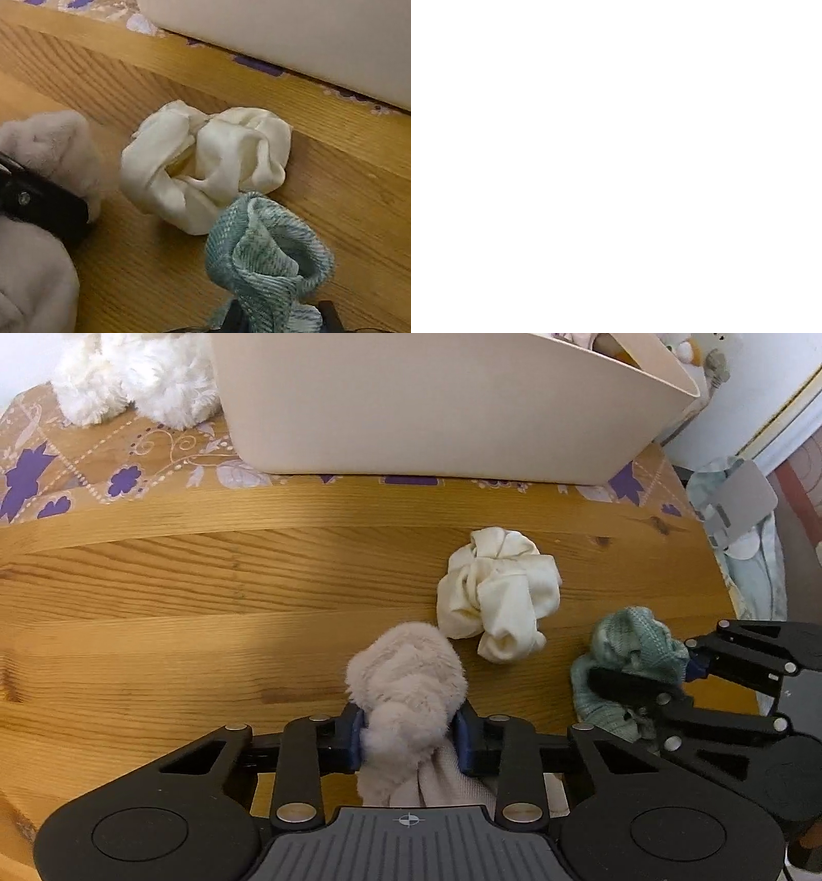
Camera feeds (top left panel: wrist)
[request] Between the teal knitted sock near 271,268 and the bin near 377,5, how far is it (centimeters)?
[reply] roughly 12.9 cm
[request] what is distance of the teal knitted sock near 271,268 to the camera
I need it in centimeters.
[reply] roughly 11.2 cm
[request] If I'm looking through this camera, how far away is the bin near 377,5 (centimeters)?
[reply] roughly 17.9 cm
[request] Taking the spot at 185,257 as the reference, how far behind it is the spot at 73,56 in depth (centimeters)?
[reply] roughly 11.9 cm
[request] What's the length of the vector from the spot at 80,16 to the spot at 75,40 (centimeters)?
[reply] roughly 3.6 cm
[request] Please determine how far apart the spot at 185,257 and the spot at 361,67 are. I need it in centimeters.
[reply] roughly 12.4 cm
[request] Check whether the distance from the camera to the spot at 75,40 is below 60 cm.
[reply] yes
